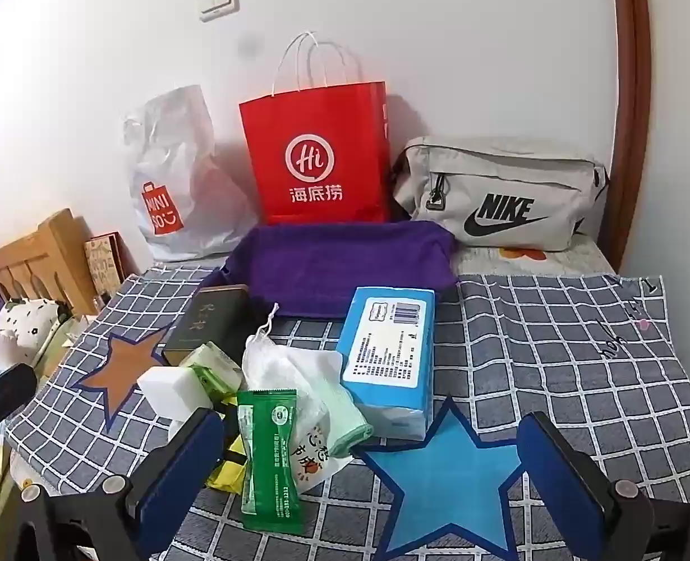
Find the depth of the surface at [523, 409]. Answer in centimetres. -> 27.7cm
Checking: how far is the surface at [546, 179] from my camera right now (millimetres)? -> 481mm
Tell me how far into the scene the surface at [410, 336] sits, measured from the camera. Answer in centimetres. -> 31.7cm
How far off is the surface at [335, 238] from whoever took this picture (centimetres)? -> 59.7cm
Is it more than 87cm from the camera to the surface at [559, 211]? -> no
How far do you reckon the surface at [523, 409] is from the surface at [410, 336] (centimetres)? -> 13.2cm
